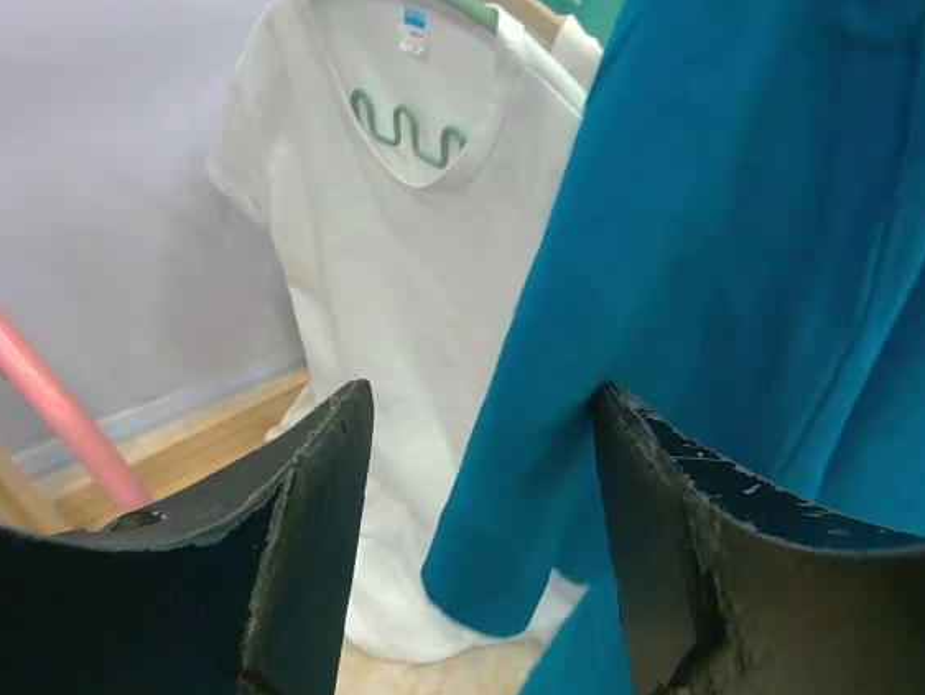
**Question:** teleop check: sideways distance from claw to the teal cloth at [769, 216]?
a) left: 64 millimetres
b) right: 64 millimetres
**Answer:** b

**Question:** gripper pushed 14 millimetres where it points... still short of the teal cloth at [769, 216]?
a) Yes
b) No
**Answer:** a

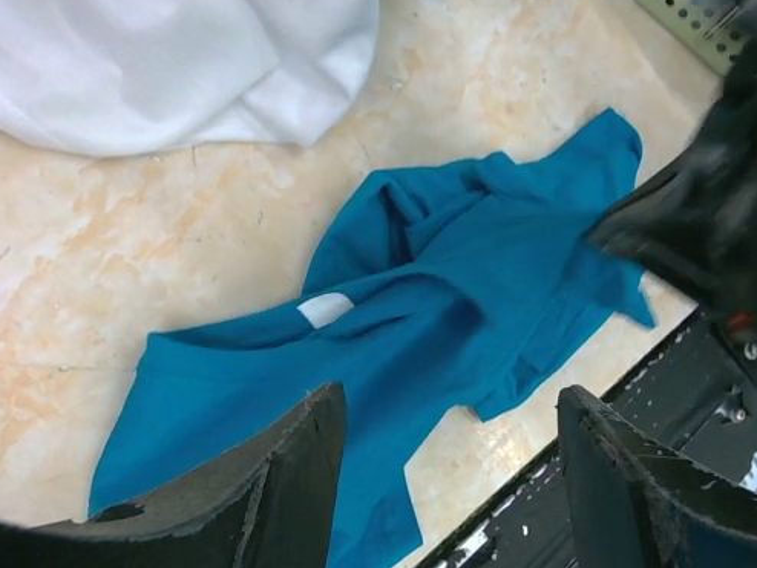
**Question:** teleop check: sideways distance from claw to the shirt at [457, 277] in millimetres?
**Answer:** right: 2 millimetres

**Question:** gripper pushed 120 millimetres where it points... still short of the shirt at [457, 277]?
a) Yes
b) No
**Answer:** a

